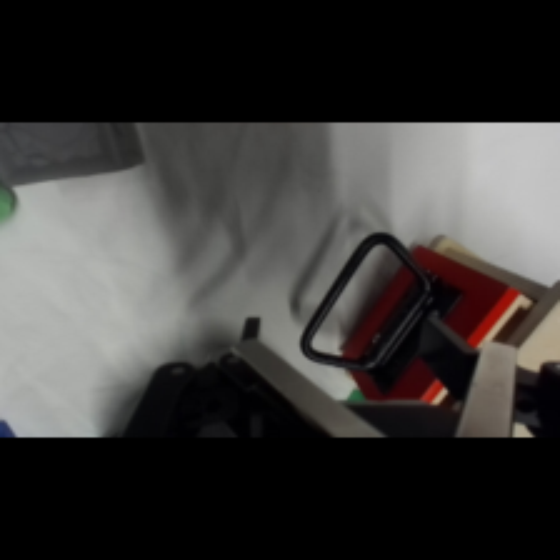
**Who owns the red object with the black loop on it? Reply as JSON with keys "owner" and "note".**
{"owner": null, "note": "can't tell from a photo"}

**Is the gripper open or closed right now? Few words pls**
Looks open

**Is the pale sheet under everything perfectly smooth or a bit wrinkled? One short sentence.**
It's a bit wrinkled.

**Could you tell me how far apart the point at column 101, row 401 and the handle at pixel column 366, row 303 really are in centimeters? Roughly is fine.**
24 cm

